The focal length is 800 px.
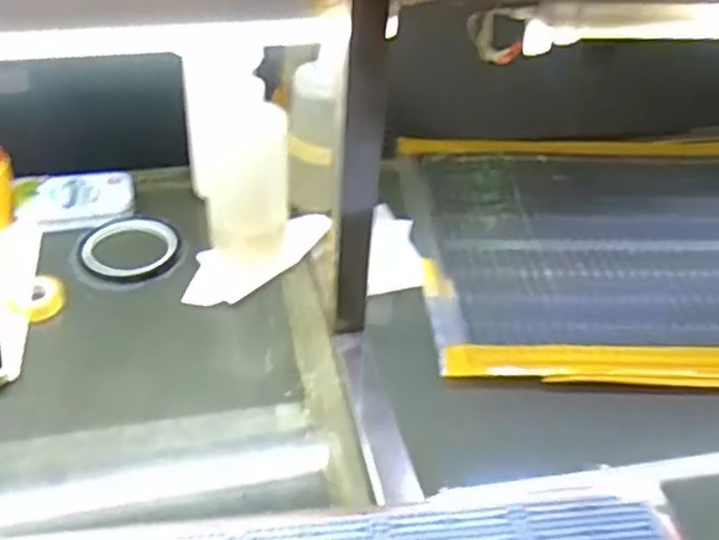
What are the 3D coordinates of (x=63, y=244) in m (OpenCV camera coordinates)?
(-0.276, -0.024, 0.729)

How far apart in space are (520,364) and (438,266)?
5.45 inches

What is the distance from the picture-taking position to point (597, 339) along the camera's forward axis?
2.248ft

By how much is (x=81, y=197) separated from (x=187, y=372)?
247mm

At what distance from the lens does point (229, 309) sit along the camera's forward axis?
0.69m

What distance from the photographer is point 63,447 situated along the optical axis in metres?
0.57

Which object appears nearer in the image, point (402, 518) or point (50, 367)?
point (402, 518)

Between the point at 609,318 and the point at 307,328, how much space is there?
26.4 centimetres

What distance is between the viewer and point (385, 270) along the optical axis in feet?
2.42

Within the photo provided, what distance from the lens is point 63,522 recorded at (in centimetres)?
51.5

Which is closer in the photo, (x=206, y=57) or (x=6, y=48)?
(x=6, y=48)

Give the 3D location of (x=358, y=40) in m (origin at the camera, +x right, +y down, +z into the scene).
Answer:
(-0.001, -0.148, 0.512)

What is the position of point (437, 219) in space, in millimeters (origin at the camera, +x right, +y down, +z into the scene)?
(79, -51, 809)

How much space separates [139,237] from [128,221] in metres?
0.03

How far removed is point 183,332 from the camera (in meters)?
0.66

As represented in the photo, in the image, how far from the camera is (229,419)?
23.56 inches

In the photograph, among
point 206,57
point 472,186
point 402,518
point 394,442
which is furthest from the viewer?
point 472,186

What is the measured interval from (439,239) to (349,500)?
0.31m

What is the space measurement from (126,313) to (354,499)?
26.0 centimetres

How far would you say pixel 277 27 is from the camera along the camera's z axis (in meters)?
0.72

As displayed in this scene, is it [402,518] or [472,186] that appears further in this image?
[472,186]

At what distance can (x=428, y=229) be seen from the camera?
79.5cm

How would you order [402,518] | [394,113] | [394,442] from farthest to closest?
[394,113], [394,442], [402,518]
